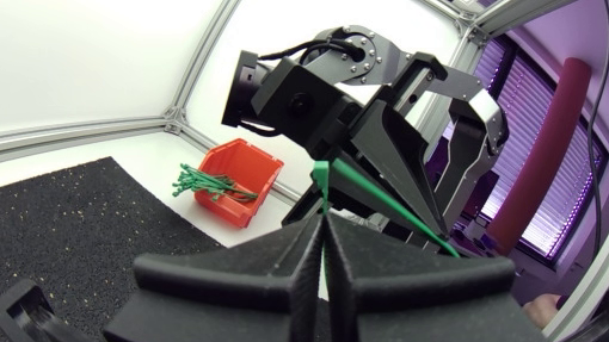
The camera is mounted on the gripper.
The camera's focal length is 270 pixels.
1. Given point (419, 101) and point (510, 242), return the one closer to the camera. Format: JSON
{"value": "point (419, 101)"}
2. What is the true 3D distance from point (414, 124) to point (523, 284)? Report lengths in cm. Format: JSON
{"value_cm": 288}
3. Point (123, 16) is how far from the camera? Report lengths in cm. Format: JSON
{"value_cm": 43}
